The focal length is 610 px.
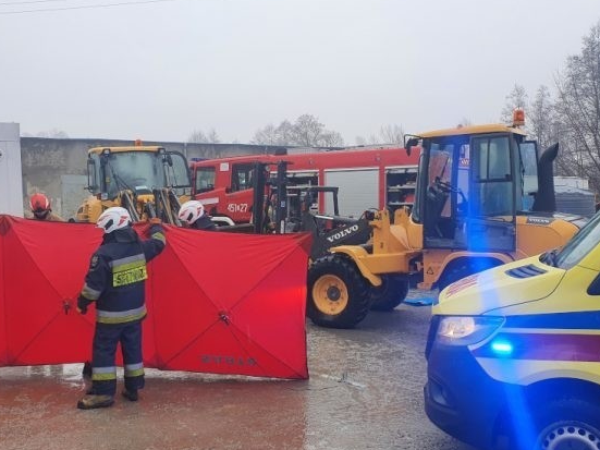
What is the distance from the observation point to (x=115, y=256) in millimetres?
5760

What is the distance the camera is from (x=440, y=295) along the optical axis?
469 centimetres

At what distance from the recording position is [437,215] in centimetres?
828

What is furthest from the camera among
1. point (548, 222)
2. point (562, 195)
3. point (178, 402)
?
point (562, 195)

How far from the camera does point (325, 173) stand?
17.5 m

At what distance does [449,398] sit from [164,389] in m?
3.43

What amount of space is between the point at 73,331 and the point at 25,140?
31970 mm

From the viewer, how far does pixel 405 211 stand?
9130 mm

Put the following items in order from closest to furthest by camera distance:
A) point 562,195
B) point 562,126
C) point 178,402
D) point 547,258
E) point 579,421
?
point 579,421 < point 547,258 < point 178,402 < point 562,195 < point 562,126

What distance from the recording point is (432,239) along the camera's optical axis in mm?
8284

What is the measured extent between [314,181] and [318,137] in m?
45.5

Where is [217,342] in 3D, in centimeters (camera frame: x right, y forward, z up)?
(-87, 648, -124)

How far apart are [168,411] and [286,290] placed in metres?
1.70

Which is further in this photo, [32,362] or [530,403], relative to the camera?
[32,362]

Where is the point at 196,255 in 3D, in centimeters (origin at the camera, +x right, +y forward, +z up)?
(-111, 660, -33)

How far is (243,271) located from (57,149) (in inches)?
1298

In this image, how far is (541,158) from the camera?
26.1 ft

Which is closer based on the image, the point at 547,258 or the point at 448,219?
the point at 547,258

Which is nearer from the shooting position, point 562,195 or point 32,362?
point 32,362

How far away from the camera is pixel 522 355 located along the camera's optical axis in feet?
12.1

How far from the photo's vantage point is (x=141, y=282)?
5931 millimetres

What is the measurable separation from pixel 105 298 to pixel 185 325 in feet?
3.43

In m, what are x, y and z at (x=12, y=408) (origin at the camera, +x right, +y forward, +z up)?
(-2.72, 5.93, -1.74)
